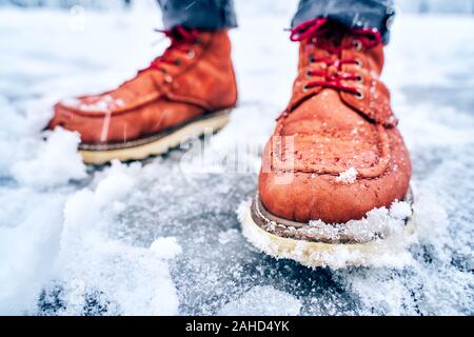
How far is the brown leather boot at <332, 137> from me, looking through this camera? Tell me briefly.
Looks like 47.6 cm.
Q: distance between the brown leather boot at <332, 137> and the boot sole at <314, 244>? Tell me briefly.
Roughly 9.7 cm in a straight line.
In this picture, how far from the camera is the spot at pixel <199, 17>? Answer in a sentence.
I'd say 63.3 cm.
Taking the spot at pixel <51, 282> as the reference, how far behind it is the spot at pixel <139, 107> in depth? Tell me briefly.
Just about 19.6 cm.
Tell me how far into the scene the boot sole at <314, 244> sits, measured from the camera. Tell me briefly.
42.1 cm, roughly.
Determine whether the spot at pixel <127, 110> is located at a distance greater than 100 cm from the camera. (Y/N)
N
